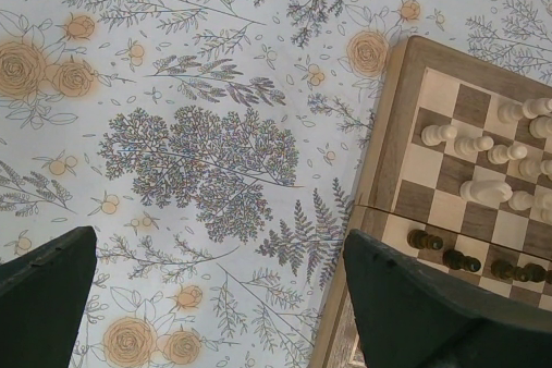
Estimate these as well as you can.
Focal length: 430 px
Query: What horizontal direction, left or right, takes the dark brown pawn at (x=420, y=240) to the floral cloth at (x=161, y=82) in this picture?
Result: left
Query: Getting the board at (x=437, y=85) to the floral cloth at (x=161, y=82) means moving it which way on screen, right or left?
Result: left
Query: Ignoring horizontal offset, is the floral cloth at (x=161, y=82) down or up from the dark brown pawn in the frame?
Result: up
Query: Ignoring horizontal offset, is the dark brown pawn down or up from the board at (x=437, y=85) in the frame?
Result: down
